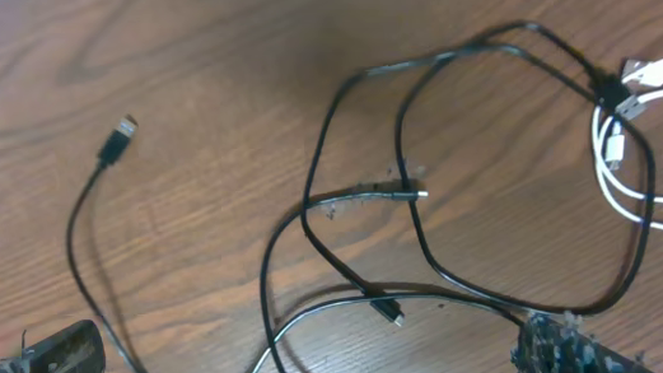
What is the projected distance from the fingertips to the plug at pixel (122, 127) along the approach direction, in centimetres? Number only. 26.8
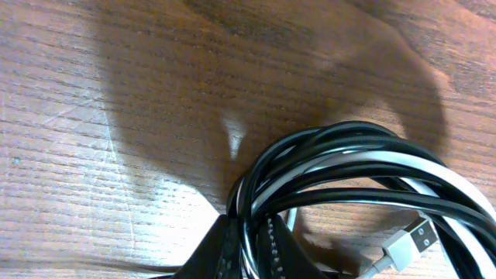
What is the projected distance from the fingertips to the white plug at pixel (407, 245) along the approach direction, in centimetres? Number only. 0.8
